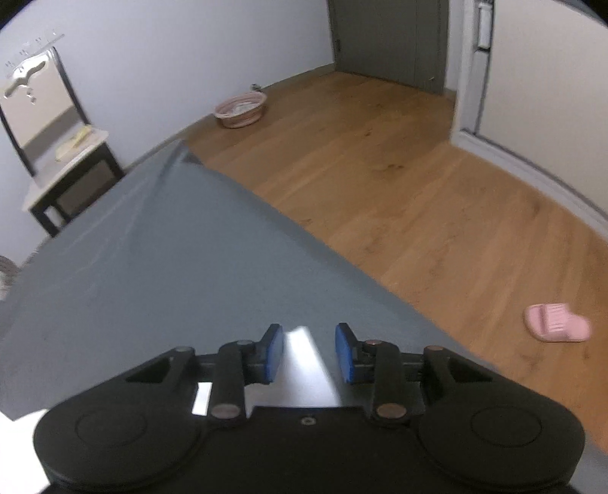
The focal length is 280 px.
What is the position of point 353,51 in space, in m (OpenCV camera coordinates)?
(0.327, -1.505, 1.569)

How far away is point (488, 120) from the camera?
2.865ft

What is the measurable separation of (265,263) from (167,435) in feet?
0.586

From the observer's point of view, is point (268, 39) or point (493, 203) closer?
point (493, 203)

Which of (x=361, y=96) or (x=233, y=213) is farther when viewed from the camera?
(x=361, y=96)

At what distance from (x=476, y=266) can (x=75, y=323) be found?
0.906 metres

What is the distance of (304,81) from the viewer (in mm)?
1733

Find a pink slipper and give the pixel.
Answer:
(556, 323)

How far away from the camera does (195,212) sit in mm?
270

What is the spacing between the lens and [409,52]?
50.92 inches

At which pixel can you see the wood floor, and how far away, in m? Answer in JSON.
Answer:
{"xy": [379, 171], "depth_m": 1.016}

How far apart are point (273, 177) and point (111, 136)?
97.9 centimetres

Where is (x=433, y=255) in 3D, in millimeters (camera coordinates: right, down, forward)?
(371, -25, 778)

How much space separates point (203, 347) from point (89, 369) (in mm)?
122

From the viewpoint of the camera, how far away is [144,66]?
105.6cm

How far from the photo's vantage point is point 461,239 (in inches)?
31.30

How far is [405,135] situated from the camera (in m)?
1.154

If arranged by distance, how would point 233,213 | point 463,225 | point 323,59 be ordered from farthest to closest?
point 323,59 → point 463,225 → point 233,213

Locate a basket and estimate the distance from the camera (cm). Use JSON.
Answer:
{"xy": [239, 109], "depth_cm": 142.3}

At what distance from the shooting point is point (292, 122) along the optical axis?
133.5 cm
